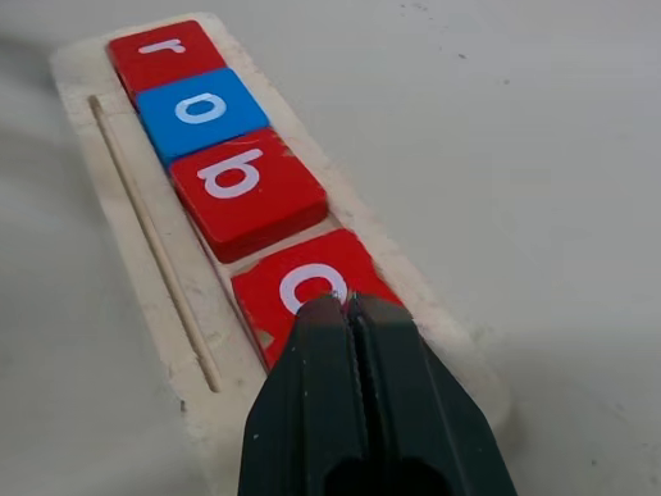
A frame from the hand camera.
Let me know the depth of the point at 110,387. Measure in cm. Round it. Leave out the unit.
11
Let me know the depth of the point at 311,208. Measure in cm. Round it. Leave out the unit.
13
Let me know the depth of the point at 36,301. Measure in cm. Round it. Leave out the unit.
12
